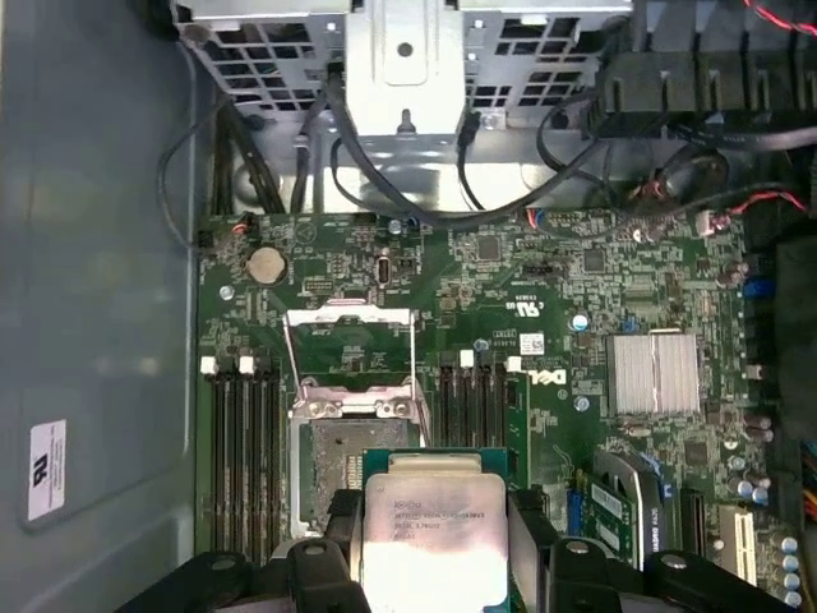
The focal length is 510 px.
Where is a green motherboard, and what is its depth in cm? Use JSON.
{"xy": [517, 307], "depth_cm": 27.9}
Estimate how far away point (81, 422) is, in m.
0.186
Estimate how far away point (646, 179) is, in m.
0.276
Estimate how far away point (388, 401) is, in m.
0.269
